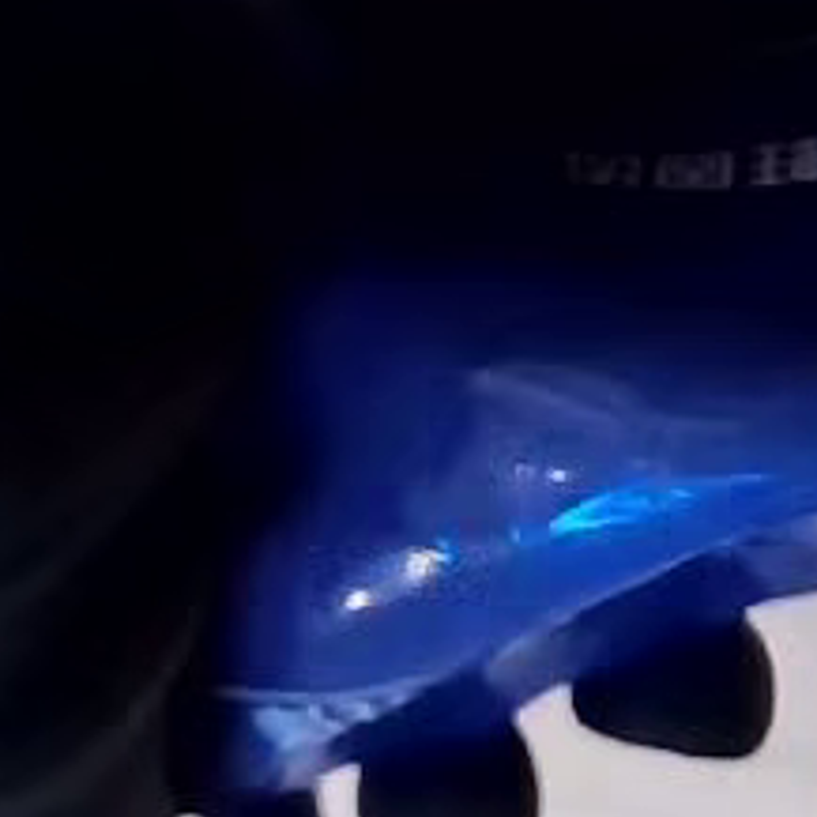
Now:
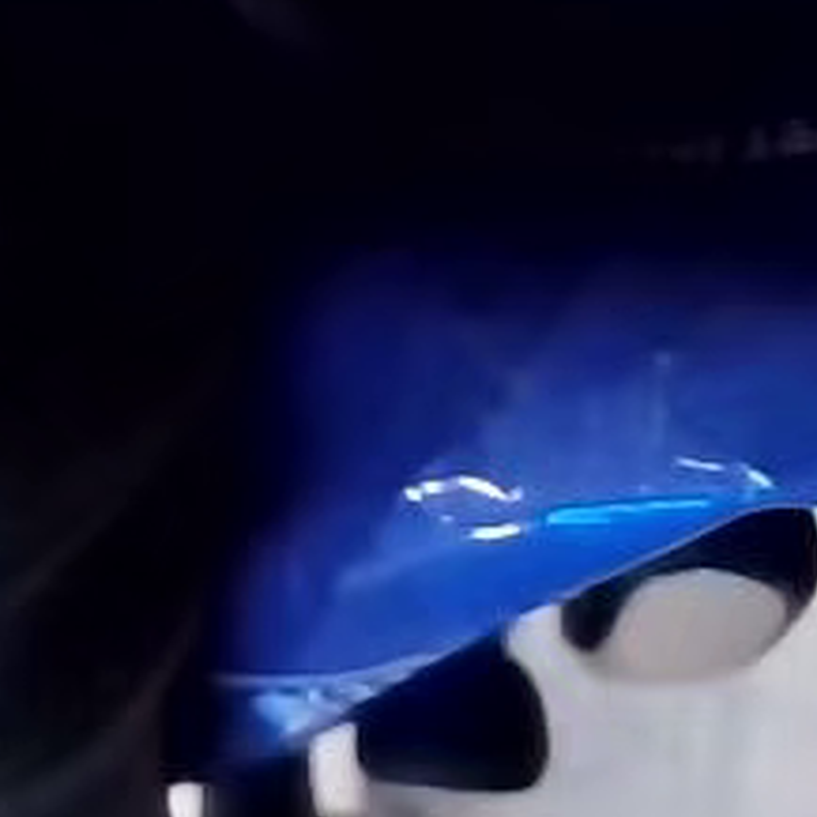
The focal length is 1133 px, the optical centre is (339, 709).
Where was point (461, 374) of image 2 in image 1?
moved
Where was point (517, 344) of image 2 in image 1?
moved
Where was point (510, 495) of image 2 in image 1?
moved
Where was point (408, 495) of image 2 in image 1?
moved
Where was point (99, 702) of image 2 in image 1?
on the gripper
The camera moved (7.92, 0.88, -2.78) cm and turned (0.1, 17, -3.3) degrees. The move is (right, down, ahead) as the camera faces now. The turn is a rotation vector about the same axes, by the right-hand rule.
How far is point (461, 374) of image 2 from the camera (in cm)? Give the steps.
Same point in image 1: it moved, so can't triangulate
Estimated depth ≈ 7.4 cm
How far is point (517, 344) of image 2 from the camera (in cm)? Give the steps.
Same point in image 1: it moved, so can't triangulate
Estimated depth ≈ 7.2 cm
